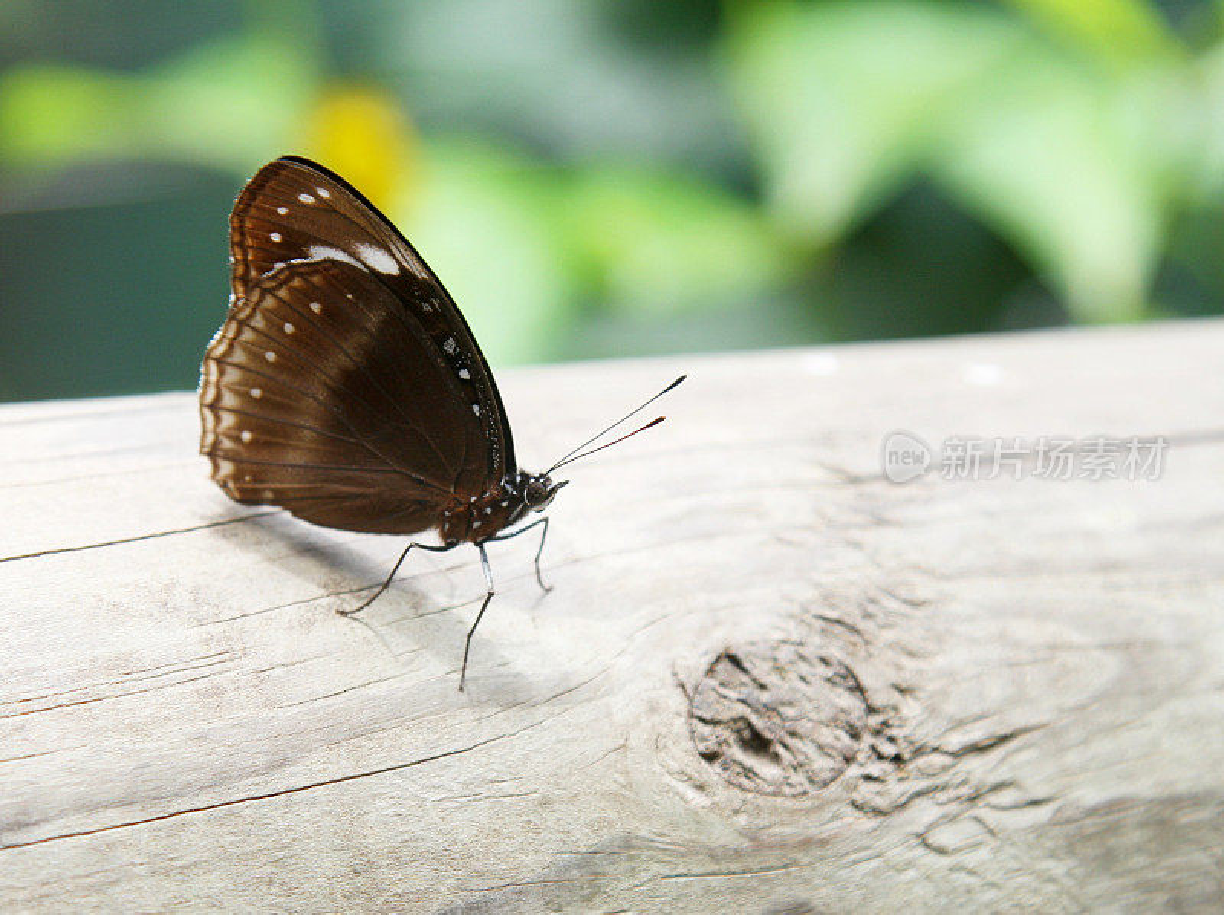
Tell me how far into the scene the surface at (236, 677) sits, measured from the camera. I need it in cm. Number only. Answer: 15.0
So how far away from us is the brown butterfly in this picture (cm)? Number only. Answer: 17.2
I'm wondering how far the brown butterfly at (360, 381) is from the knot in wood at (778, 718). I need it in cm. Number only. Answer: 6.4
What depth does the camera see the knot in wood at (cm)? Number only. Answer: 16.0
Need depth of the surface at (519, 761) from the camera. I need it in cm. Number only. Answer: 15.3
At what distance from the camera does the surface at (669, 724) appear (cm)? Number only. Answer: 15.8
